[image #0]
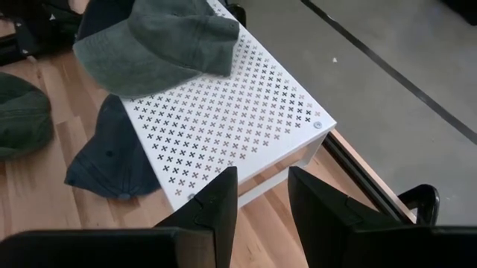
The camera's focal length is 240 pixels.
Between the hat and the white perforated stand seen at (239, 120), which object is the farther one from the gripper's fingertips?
The hat
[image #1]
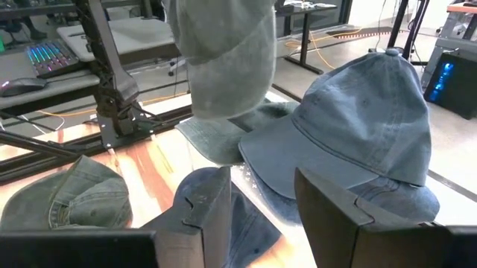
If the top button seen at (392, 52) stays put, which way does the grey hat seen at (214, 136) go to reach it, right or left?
Right
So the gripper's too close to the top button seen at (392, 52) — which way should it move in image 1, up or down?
Down
